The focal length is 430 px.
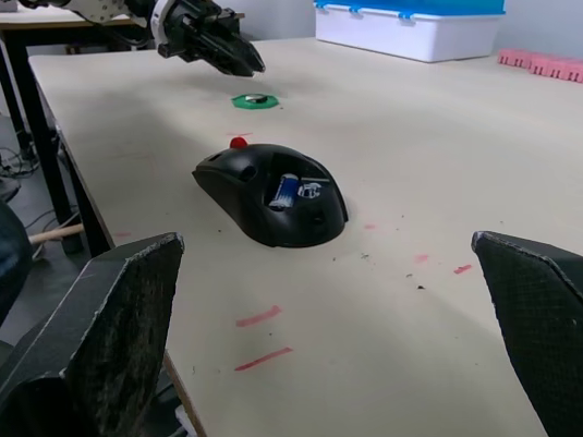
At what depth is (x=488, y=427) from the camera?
0.119 metres

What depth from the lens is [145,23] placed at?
0.437 m

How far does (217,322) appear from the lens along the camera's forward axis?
159 millimetres

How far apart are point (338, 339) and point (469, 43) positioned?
27.21 inches

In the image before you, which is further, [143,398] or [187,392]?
[187,392]

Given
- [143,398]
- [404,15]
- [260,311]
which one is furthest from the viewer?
[404,15]

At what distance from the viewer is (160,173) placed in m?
0.279

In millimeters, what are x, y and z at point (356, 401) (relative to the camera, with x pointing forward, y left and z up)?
(129, -20, -55)

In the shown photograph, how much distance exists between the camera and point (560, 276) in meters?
0.070

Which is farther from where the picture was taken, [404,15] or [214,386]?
[404,15]

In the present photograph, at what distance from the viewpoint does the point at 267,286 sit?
0.179 metres

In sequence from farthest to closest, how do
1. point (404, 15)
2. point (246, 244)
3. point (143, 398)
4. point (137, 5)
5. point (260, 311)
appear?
point (404, 15), point (137, 5), point (246, 244), point (260, 311), point (143, 398)

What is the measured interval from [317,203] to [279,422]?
118 millimetres

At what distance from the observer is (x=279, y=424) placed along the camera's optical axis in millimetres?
123

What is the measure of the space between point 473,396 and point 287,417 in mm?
57

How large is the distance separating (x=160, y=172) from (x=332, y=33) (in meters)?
0.710

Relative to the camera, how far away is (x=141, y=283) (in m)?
0.077

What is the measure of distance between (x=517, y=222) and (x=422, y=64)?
0.509 metres

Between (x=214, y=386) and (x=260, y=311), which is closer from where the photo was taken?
(x=214, y=386)

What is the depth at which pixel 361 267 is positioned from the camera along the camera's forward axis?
0.192 meters

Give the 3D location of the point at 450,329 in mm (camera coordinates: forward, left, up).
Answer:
(156, -58, -41)

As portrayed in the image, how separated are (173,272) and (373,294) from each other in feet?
0.322

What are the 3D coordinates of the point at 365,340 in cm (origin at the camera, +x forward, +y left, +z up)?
(15.2, -2.6, -4.3)
